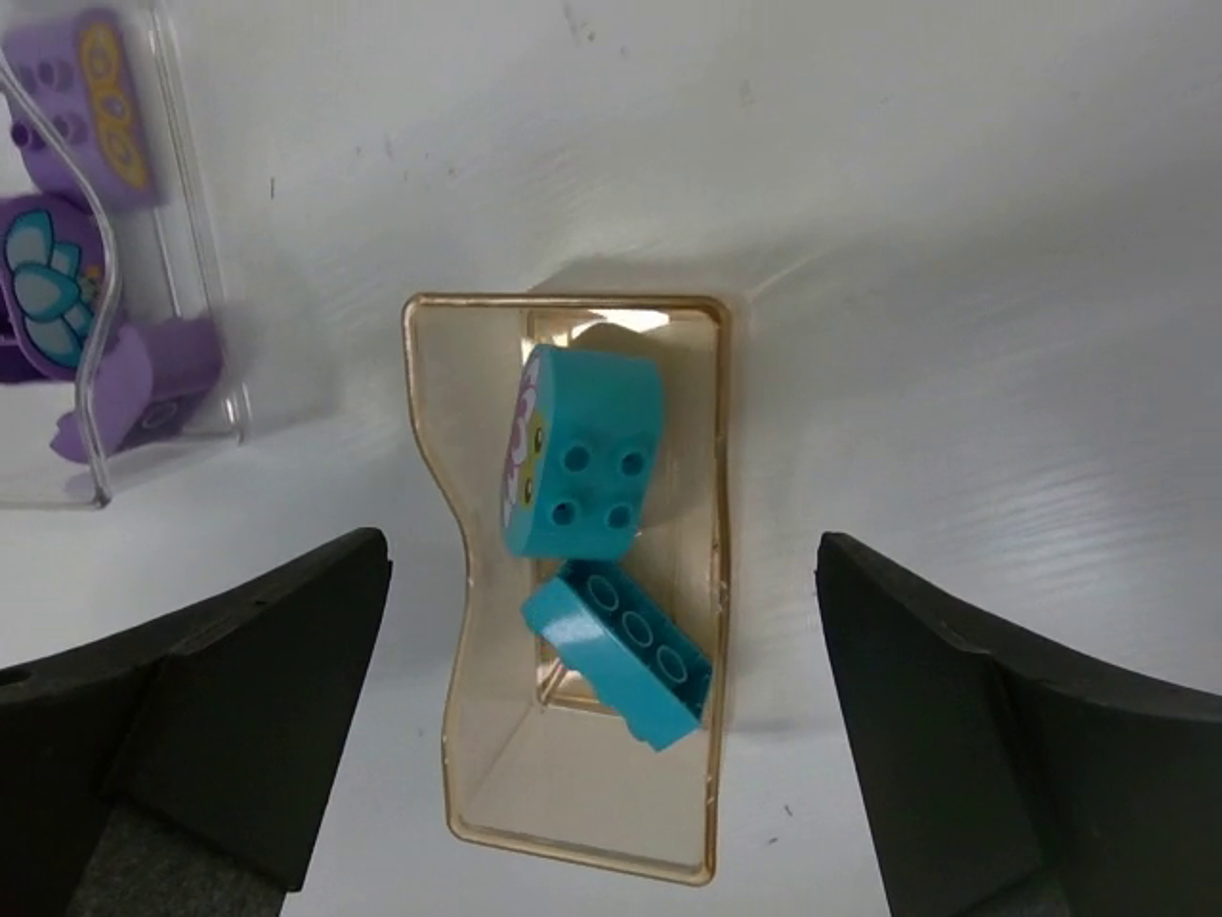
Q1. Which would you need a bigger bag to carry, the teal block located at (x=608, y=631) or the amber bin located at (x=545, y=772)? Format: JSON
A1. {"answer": "the amber bin"}

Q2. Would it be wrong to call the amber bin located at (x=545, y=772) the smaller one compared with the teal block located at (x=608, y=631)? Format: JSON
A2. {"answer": "yes"}

